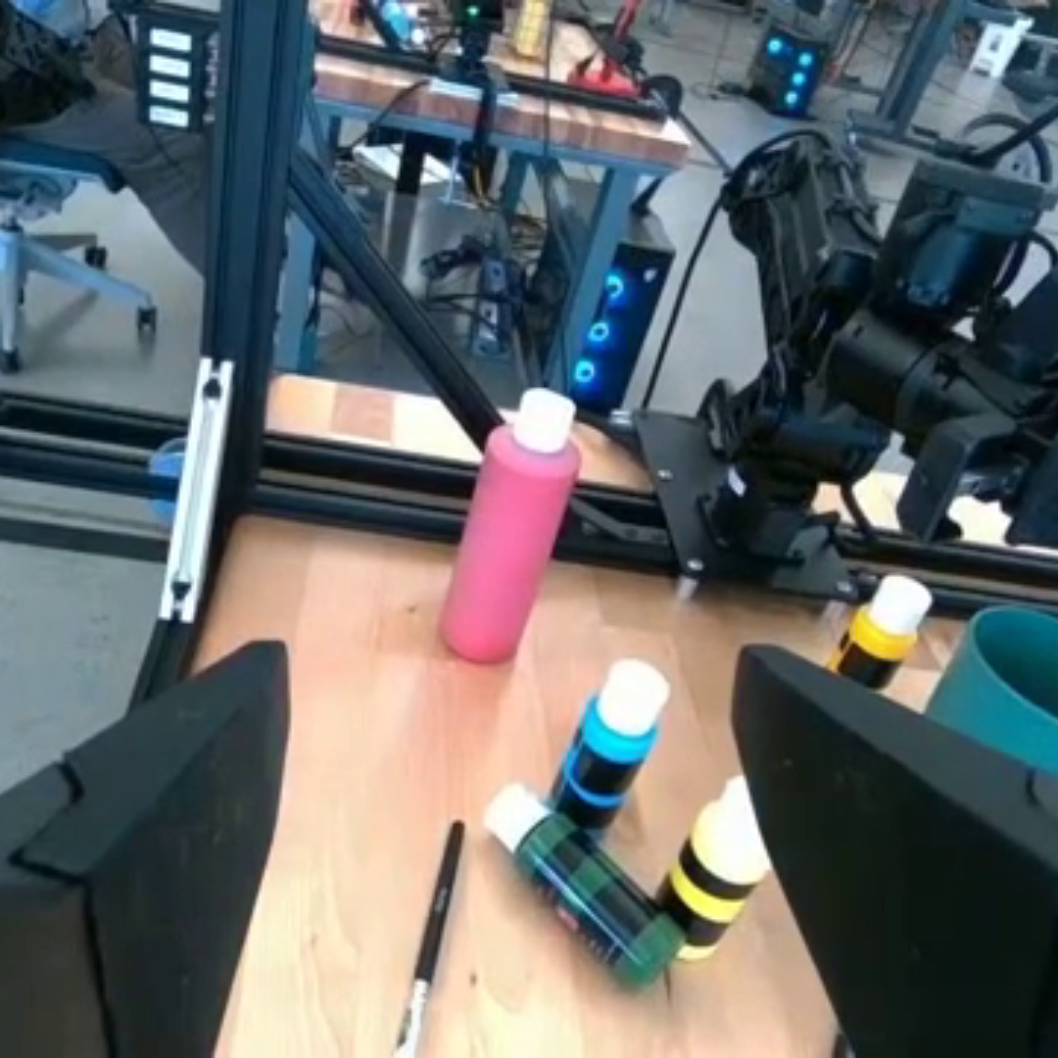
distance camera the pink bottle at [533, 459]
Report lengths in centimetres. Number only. 48.0
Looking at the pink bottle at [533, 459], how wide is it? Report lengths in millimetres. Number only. 46
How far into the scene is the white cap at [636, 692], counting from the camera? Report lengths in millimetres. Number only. 418
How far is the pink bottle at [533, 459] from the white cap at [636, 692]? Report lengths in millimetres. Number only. 128
